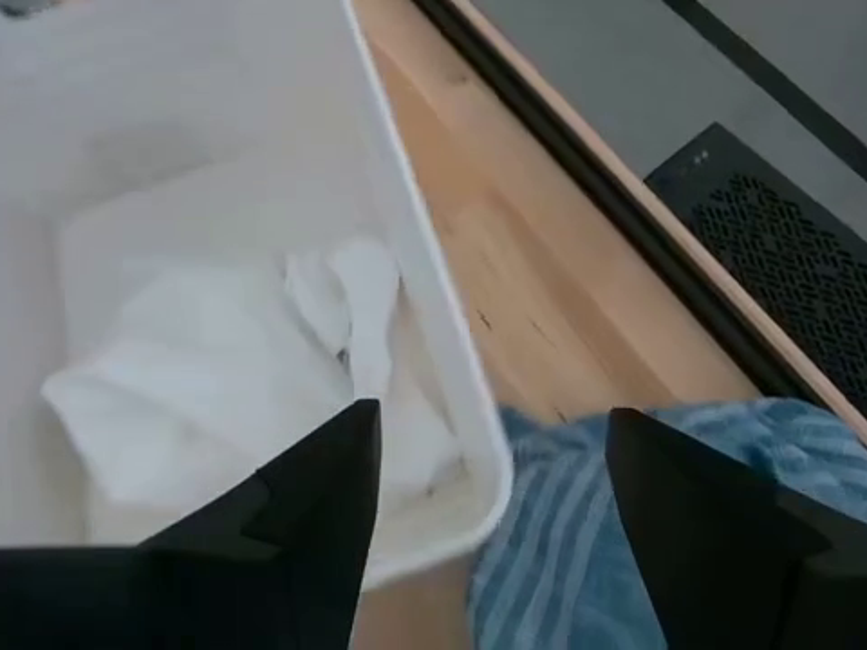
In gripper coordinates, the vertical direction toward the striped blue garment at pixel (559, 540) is down.
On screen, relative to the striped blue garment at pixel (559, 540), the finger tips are higher.
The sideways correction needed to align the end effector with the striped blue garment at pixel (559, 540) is 51 millimetres to the right.
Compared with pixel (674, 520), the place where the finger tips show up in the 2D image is higher.
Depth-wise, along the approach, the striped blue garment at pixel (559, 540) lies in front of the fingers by 156 millimetres.
